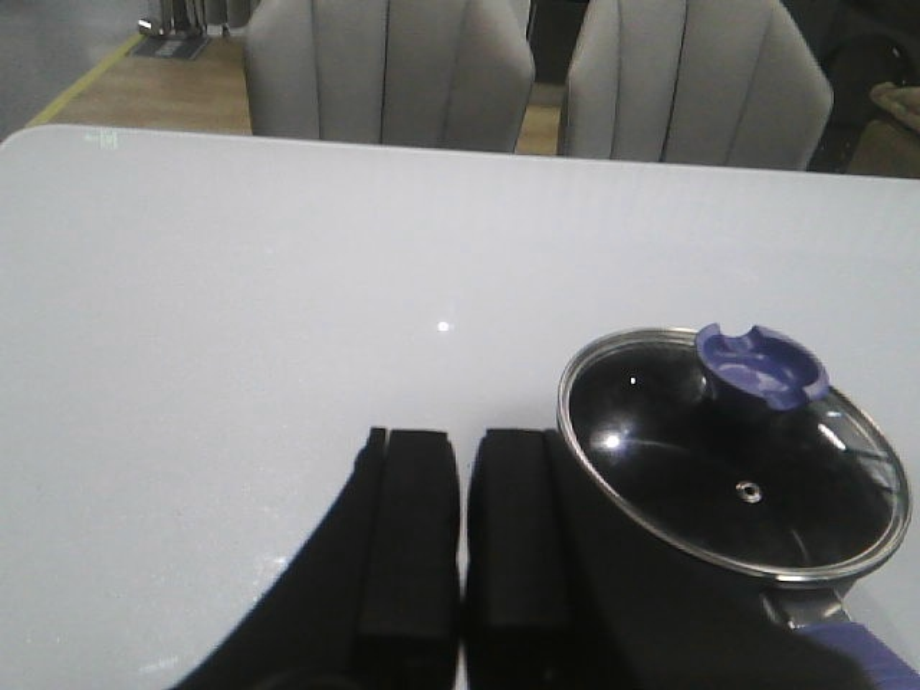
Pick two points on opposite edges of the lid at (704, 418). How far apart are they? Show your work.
True span ≈ 16.8 cm
Edges: (629, 332), (843, 576)
Span in the image = √((843 − 629)² + (576 − 332)²) = 325 px
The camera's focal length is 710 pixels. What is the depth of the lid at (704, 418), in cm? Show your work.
Distance from the camera = focal length × true span / span in the image = 710 × 16.8 / 325 = 36.7 cm
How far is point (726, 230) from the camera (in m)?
0.760
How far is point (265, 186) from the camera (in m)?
0.730
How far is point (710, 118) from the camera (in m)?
1.250
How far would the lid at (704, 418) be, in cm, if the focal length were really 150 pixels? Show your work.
Distance from the camera = focal length × true span / span in the image = 150 × 16.8 / 325 = 7.8 cm
